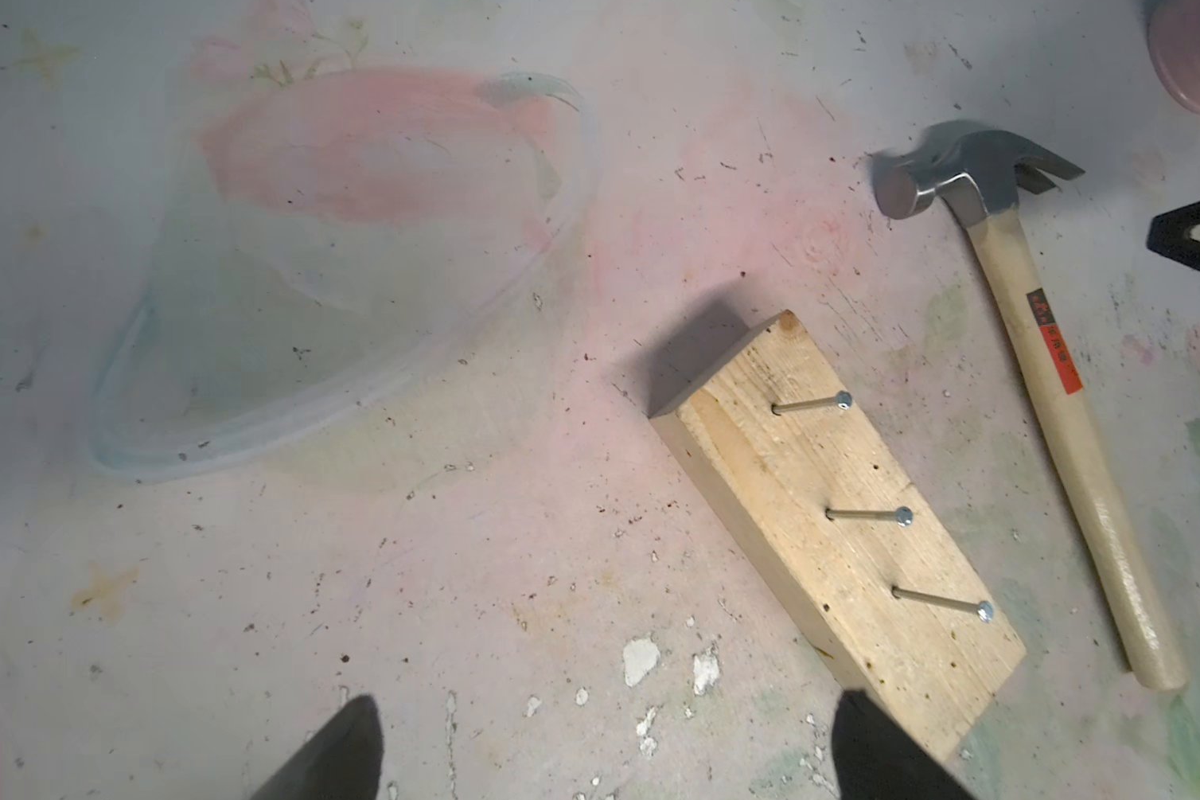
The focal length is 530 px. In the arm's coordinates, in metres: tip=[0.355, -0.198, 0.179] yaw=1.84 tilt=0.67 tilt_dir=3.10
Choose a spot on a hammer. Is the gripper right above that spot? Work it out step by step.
Hammer: pixel (991, 161)
Spot straight below the gripper: (524, 571)
Offset right in the picture ≈ 0.276 m
Offset up in the picture ≈ 0.221 m
Picture right, in the arm's axes = (cos(yaw), sin(yaw)) = (cos(1.84), sin(1.84)) = (-0.266, 0.964)
Picture up, in the arm's axes = (-sin(yaw), cos(yaw)) = (-0.964, -0.266)
Move = offset right × picture right + offset up × picture up = 0.276 × (-0.266, 0.964) + 0.221 × (-0.964, -0.266) = (-0.286, 0.207) m
Goal = tip + move = (0.355, -0.198) + (-0.286, 0.207) = (0.069, 0.009) m
Length of the move = √((-0.286)² + 0.207²) = 0.353 m
Lined up (within 0.02 m)? 0.353 ≥ 0.02, so no
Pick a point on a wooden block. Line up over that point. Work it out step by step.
Wooden block: pixel (769, 466)
Spot straight below the gripper: (524, 571)
Offset right in the picture ≈ 0.108 m
Offset up in the picture ≈ 0.044 m
Picture right, in the arm's axes = (cos(yaw), sin(yaw)) = (cos(1.84), sin(1.84)) = (-0.266, 0.964)
Picture up, in the arm's axes = (-sin(yaw), cos(yaw)) = (-0.964, -0.266)
Move = offset right × picture right + offset up × picture up = 0.108 × (-0.266, 0.964) + 0.044 × (-0.964, -0.266) = (-0.071, 0.092) m
Goal = tip + move = (0.355, -0.198) + (-0.071, 0.092) = (0.284, -0.106) m
Length of the move = √((-0.071)² + 0.092²) = 0.116 m
Lined up to begin with (within 0.02 m)? 0.116 ≥ 0.02, so no
